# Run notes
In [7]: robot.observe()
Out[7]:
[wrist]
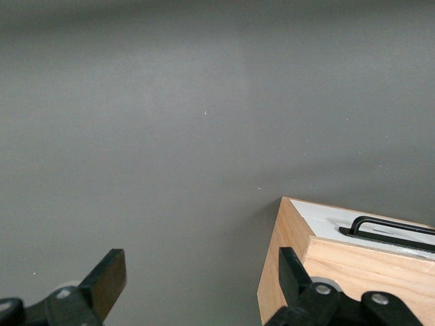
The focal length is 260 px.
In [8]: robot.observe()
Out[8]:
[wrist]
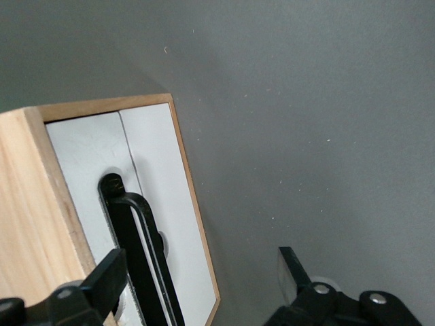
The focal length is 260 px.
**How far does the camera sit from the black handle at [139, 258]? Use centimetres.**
around 25.4 cm

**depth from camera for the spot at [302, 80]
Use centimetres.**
around 31.0 cm

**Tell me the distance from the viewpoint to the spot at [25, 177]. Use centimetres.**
around 19.3 cm

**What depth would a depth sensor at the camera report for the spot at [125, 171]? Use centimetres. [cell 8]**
around 26.2 cm

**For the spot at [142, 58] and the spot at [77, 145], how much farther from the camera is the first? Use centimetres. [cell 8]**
around 15.1 cm

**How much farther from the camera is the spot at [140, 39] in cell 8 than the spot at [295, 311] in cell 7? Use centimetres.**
27.1 cm

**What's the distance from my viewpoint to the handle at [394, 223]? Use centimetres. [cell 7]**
around 42.8 cm

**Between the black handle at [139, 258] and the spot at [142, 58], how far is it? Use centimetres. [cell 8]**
around 26.5 cm

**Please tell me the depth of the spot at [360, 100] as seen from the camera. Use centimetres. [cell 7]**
around 55.4 cm

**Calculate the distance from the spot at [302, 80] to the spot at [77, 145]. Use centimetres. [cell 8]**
around 24.9 cm

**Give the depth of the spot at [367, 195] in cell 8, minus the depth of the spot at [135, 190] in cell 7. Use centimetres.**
-27.7 cm

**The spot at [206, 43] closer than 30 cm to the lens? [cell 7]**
no

